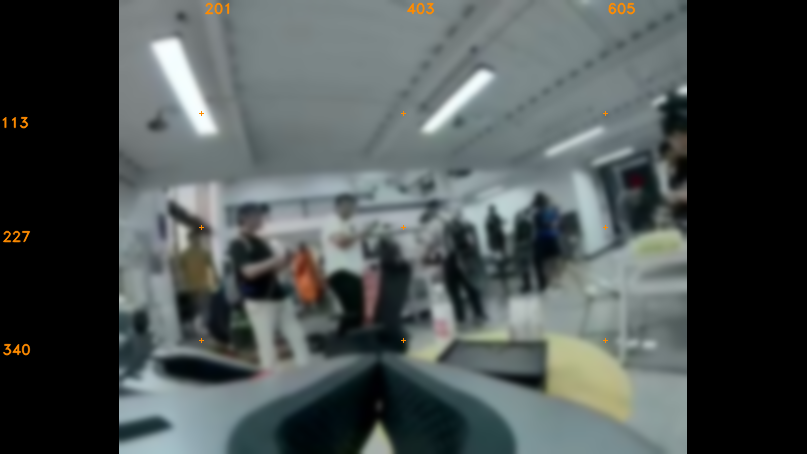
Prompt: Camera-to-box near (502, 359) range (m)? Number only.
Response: 0.46

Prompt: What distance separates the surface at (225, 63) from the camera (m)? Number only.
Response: 1.32

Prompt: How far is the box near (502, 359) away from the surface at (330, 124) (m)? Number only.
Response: 3.21

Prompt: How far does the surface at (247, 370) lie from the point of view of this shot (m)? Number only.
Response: 0.15

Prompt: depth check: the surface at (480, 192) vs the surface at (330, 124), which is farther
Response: surface at (480, 192)

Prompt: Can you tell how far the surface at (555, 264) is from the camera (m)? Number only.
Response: 3.78

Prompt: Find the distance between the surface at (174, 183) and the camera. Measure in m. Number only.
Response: 2.64

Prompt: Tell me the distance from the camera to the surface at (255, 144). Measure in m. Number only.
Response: 2.88

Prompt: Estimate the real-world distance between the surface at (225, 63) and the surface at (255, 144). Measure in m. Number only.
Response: 1.73

